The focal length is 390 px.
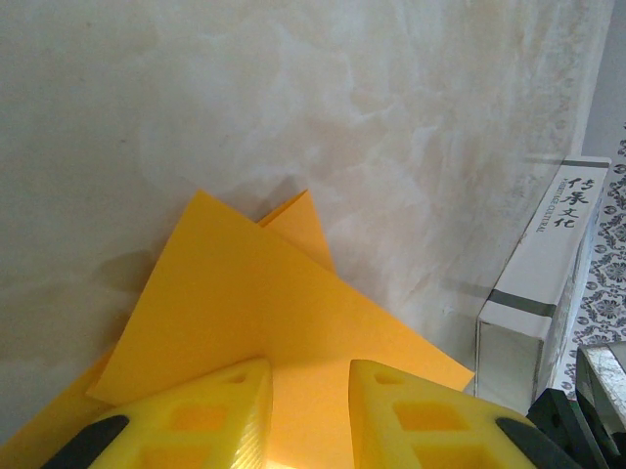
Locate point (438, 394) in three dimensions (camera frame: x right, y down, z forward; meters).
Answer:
(0.025, 0.029, 0.072)

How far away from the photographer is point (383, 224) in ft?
0.434

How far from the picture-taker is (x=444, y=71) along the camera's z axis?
5.71 inches

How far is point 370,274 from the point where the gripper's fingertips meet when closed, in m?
0.049

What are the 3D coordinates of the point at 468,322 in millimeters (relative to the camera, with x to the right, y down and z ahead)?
(102, 54, 242)

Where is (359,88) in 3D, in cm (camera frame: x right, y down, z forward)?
(1.5, -4.1, 10.6)

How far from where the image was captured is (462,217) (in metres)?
0.194

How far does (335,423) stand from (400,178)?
0.083m

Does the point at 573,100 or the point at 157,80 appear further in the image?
the point at 573,100

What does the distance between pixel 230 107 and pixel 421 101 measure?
84mm

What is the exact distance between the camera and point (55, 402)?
61 millimetres

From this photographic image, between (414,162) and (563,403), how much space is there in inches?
6.08

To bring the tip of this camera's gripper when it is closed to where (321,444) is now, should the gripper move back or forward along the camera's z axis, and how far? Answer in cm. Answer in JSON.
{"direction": "forward", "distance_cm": 1.8}

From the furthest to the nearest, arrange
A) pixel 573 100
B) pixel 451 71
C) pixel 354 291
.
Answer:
pixel 573 100 > pixel 451 71 > pixel 354 291

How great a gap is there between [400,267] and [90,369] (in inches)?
4.44

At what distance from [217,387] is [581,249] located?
354 mm

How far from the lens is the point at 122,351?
6.6cm

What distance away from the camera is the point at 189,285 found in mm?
72

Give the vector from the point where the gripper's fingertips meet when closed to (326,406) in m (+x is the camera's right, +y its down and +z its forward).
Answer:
(0.005, 0.014, 0.016)

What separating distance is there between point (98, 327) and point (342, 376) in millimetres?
70

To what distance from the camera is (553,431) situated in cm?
19.0

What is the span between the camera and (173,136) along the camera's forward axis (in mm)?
68

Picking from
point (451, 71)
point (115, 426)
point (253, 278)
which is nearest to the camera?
point (115, 426)

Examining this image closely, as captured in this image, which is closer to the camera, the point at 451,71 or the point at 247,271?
the point at 247,271

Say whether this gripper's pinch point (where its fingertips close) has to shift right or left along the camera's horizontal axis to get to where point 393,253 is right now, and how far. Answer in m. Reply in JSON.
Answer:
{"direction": "right", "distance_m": 0.031}

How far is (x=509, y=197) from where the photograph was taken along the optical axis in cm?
25.8

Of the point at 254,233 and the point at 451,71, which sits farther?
the point at 451,71
